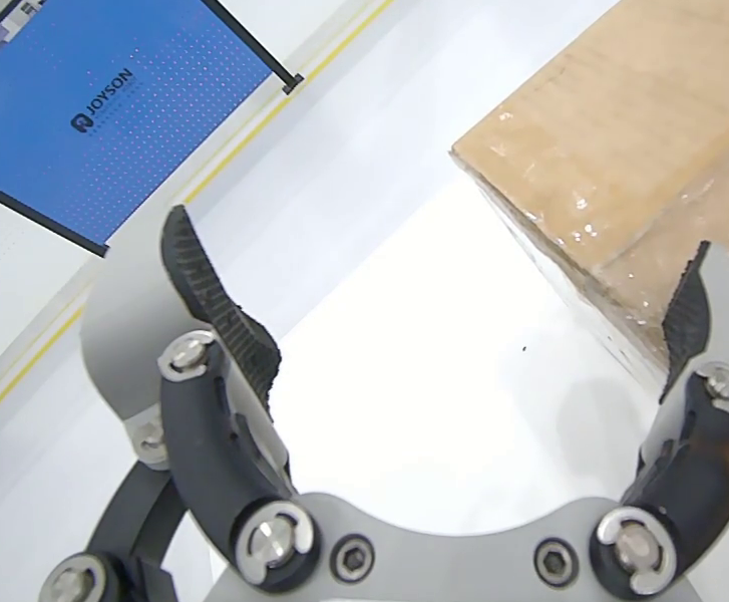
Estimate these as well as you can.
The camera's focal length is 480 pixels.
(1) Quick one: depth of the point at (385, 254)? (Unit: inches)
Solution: 56.6 inches
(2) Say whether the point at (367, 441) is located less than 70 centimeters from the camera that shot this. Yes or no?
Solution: No
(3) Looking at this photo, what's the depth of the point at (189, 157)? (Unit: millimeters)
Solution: 2759 millimeters
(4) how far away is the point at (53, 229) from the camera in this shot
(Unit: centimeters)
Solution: 275.4 centimeters
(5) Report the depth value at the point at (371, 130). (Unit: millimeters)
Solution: 1911 millimeters
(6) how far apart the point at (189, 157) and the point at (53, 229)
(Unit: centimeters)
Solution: 78.5 centimeters
